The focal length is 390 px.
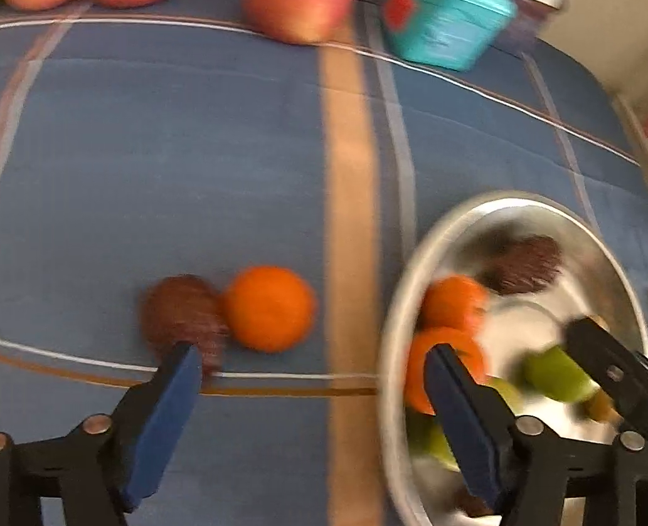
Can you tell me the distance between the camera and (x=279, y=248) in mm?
181

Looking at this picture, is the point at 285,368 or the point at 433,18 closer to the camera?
the point at 285,368

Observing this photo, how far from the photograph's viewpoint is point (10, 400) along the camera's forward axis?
0.396 feet

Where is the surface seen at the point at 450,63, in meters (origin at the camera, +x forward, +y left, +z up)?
(0.273, -0.105, 0.161)

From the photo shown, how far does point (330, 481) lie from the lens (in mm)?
154

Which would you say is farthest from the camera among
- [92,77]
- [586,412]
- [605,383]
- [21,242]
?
[586,412]

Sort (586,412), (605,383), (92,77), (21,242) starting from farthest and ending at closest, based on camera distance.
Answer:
1. (586,412)
2. (92,77)
3. (21,242)
4. (605,383)

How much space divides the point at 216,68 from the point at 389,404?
0.670 ft

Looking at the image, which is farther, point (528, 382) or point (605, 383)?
point (528, 382)

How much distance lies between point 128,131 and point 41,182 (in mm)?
54

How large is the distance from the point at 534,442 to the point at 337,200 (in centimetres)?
15.3

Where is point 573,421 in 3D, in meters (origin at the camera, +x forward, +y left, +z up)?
(0.204, -0.168, -0.108)

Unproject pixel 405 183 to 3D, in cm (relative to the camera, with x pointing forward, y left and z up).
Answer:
(21.1, -4.6, 4.4)

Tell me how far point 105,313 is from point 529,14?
16.85 inches

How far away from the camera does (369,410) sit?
6.71 inches

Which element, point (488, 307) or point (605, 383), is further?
point (488, 307)

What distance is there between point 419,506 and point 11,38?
36.7 centimetres

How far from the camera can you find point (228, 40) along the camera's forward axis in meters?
0.217

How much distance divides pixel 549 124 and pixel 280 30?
0.850 feet

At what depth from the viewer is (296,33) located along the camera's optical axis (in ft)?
0.716

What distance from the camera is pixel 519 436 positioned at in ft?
0.226

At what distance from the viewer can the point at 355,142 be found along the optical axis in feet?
0.694

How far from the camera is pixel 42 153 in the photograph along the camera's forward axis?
158mm
